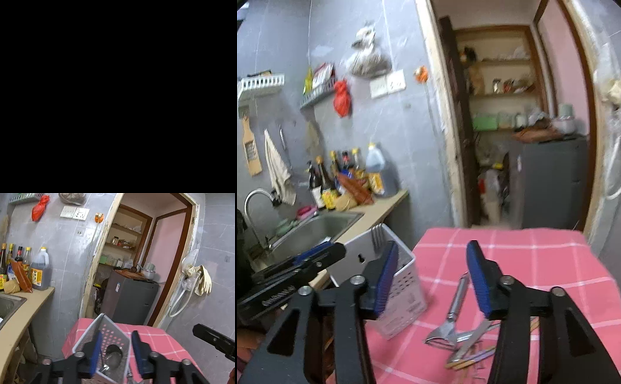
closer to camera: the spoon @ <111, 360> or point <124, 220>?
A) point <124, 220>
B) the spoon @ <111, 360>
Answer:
B)
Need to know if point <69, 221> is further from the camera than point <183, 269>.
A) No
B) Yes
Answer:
A)
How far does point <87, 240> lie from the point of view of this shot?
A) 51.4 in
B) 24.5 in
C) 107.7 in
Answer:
B)
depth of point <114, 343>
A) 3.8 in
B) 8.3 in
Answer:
B)
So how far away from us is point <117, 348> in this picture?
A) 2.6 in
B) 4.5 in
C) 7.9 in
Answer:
C)
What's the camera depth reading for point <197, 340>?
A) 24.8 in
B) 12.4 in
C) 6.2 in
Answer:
A)
